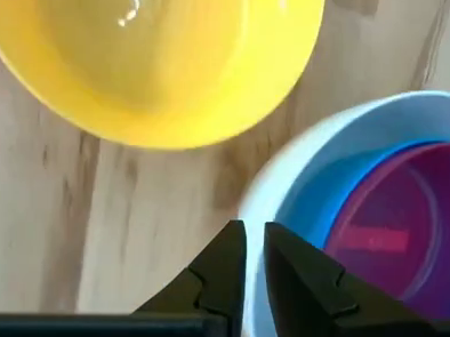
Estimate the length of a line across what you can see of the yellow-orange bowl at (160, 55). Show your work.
Real span ≈ 11.2 cm
Edge pixels: (3, 59), (306, 59)
Apparent span = 306 − 3 = 303 px
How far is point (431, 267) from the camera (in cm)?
21.4
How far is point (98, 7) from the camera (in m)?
0.159
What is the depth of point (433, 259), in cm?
21.4
